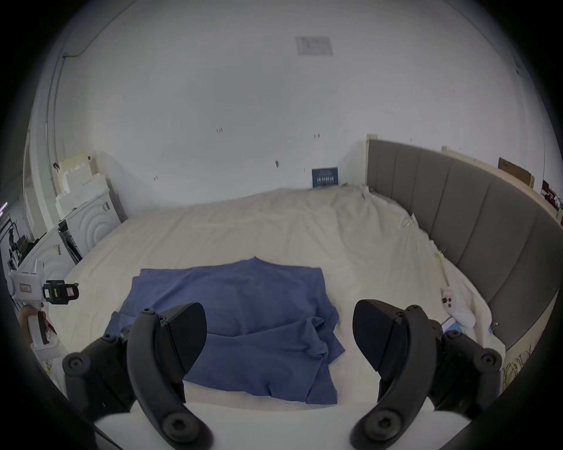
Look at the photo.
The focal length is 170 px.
- Who's farther from the camera here, pixel 331,280 or pixel 251,134?
- Pixel 251,134
- How far is pixel 237,153 from where the picture was taken?
- ~100.0 centimeters
- What is the true 3D distance from pixel 331,280 to pixel 237,153?
- ~94.9 centimeters
- Identify whichever of pixel 229,211 and pixel 349,249 lies farther from the camera.
- Pixel 229,211
- How far away does pixel 319,90 sit from the point where this was shot?
- ~78.8 centimeters
- distance camera pixel 386,278
- ~36.6 centimeters
- how far between pixel 229,211 and pixel 349,249
- ~66.0 centimeters
